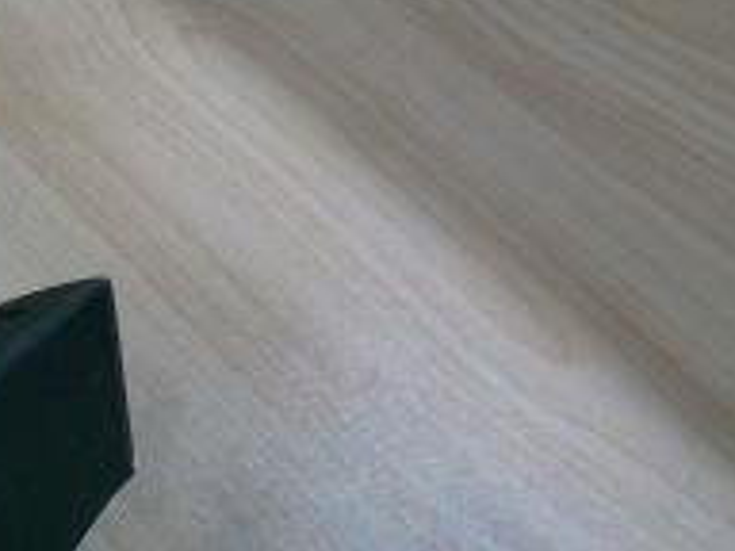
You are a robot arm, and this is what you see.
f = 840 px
Relative to the camera, the spot at [503, 373] sits at a depth of 136mm.
The scene depth at the spot at [668, 461] is 130mm.
Between the spot at [135, 369] and the spot at [21, 143], the more distant from the lens is the spot at [21, 143].
The direct distance between the spot at [668, 376] and the spot at [132, 541] works out to 89mm.
The photo places the spot at [132, 541] at a depth of 110mm.
